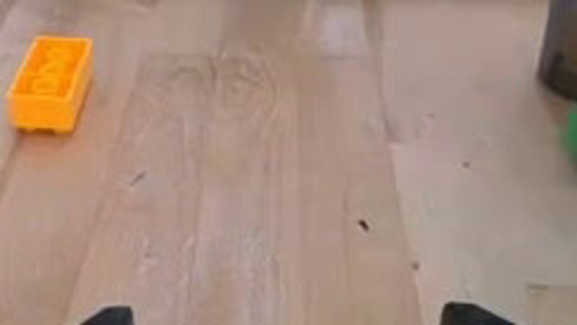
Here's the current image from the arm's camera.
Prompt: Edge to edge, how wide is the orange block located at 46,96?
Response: Around 0.038m across.

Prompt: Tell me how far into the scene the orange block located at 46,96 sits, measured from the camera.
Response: It's roughly 0.385m from the lens.

